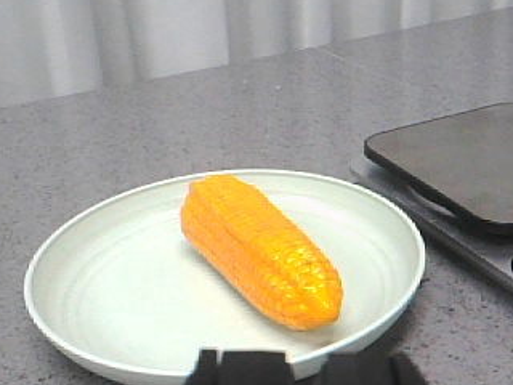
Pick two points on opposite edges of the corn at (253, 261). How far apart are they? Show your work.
Physical size: about 4.3 cm
Endpoints: (231, 284), (292, 223)
Size in pixels = sqrt((292 - 231)^2 + (284 - 223)^2) = 86 px
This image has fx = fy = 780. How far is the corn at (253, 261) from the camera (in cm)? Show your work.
Distance from the camera = focal length * physical size / size in pixels = 780 * 4.3 / 86 = 39.0 cm
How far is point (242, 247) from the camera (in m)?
0.379
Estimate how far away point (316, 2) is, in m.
0.820
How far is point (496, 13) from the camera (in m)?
0.926
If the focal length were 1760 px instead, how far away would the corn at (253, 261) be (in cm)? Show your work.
Distance from the camera = focal length * physical size / size in pixels = 1760 * 4.3 / 86 = 88.0 cm
